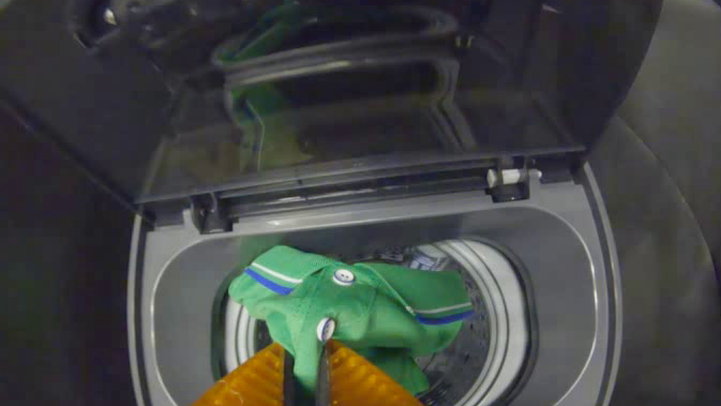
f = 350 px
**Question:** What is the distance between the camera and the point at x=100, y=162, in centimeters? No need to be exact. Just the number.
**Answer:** 19

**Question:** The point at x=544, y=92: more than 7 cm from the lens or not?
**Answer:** yes

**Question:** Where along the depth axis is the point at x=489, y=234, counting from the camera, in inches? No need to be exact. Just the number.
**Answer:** 11

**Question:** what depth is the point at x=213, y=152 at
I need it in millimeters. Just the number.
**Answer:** 200

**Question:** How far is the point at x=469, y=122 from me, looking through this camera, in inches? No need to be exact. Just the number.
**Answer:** 8

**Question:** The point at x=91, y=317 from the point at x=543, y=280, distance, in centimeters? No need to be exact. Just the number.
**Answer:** 38

